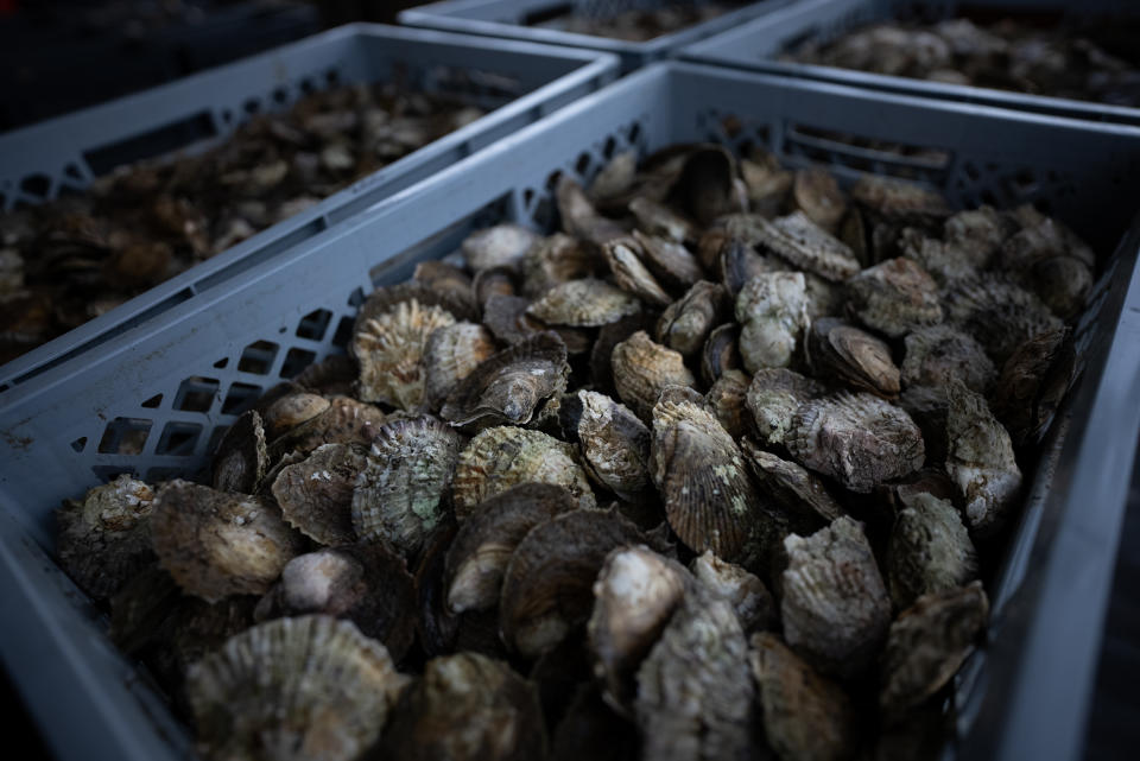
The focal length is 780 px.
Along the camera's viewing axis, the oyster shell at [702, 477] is 34cm out.
